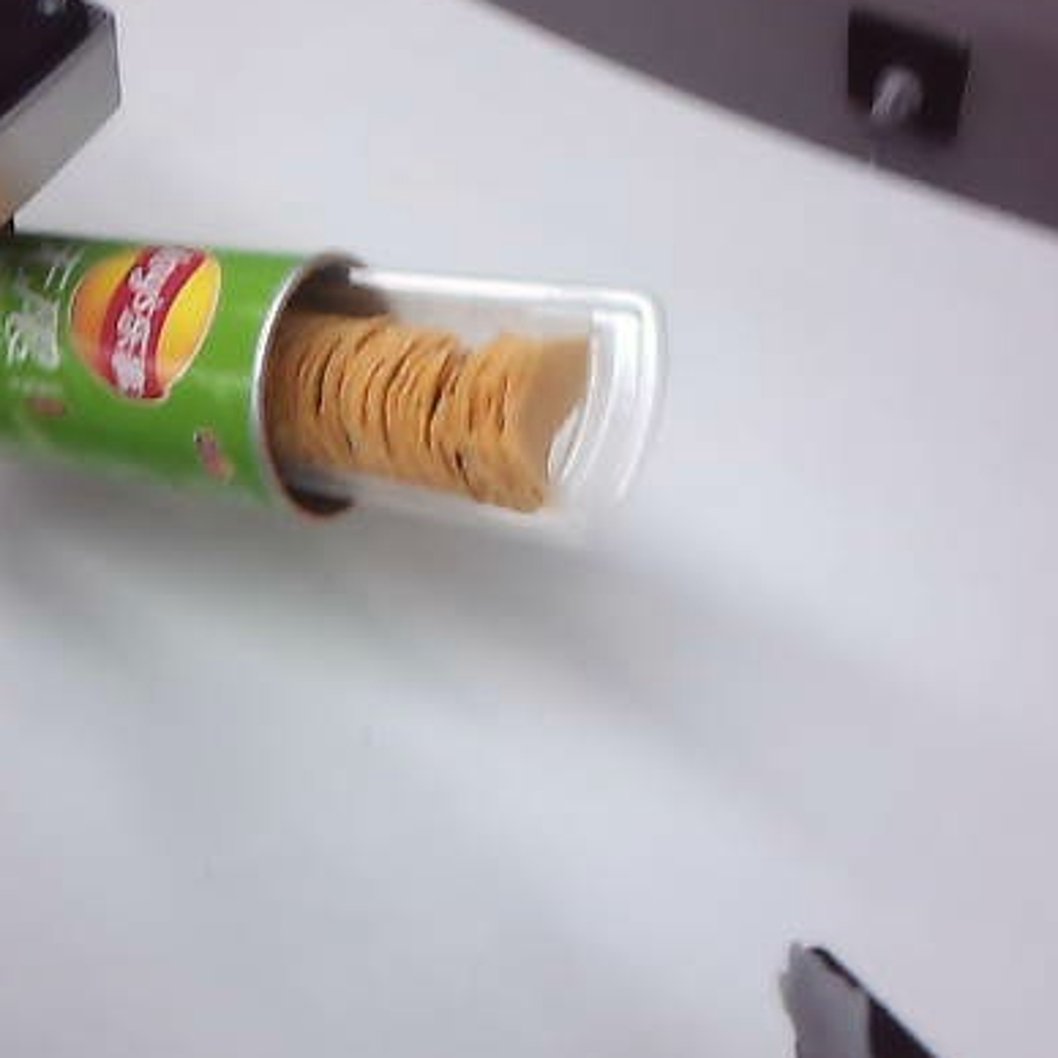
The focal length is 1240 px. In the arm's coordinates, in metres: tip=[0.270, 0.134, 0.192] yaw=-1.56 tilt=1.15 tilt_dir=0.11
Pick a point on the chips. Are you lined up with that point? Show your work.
Chips: pixel (413, 404)
Spot straight below the gripper: below the picture
Error right in the picture ≈ -0.023 m
Error up in the picture ≈ 0.145 m
Picture right, in the arm's axes = (cos(yaw), sin(yaw)) = (cos(-1.56), sin(-1.56)) = (0.011, -1.000)
Picture up, in the arm's axes = (-sin(yaw), cos(yaw)) = (1.000, 0.011)
Move = error right * picture right + error up * picture up = -0.023 * (0.011, -1.000) + 0.145 * (1.000, 0.011) = (0.145, 0.025) m
Goal = tip + move = (0.270, 0.134) + (0.145, 0.025) = (0.415, 0.159) m
Distance to move = sqrt(0.145^2 + 0.025^2) = 0.147 m
Lined up (within 0.02 m)? 0.147 >= 0.02, so no
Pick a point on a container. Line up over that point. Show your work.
Container: pixel (481, 404)
Spot straight below the gripper: below the picture
Error right in the picture ≈ -0.007 m
Error up in the picture ≈ 0.140 m
Picture right, in the arm's axes = (cos(yaw), sin(yaw)) = (cos(-1.56), sin(-1.56)) = (0.011, -1.000)
Picture up, in the arm's axes = (-sin(yaw), cos(yaw)) = (1.000, 0.011)
Move = error right * picture right + error up * picture up = -0.007 * (0.011, -1.000) + 0.140 * (1.000, 0.011) = (0.140, 0.009) m
Goal = tip + move = (0.270, 0.134) + (0.140, 0.009) = (0.410, 0.143) m
Distance to move = sqrt(0.140^2 + 0.009^2) = 0.140 m
Lined up before the move (within 0.02 m)? 0.140 >= 0.02, so no
